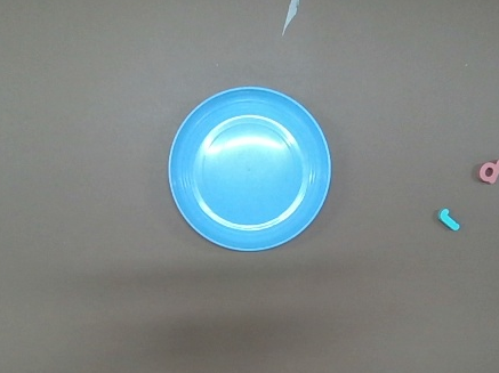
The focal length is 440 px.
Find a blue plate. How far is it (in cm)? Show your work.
Location: (250, 159)
Endpoints: (250, 87), (250, 250)
Size in the image = 250 - 87 = 163 px
True size ≈ 19.8 cm
Depth = focal length · true size / size in the image = 440 · 19.8 / 163 = 53.4 cm
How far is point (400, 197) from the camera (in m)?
0.570
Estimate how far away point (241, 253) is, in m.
0.576
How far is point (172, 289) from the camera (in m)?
0.582
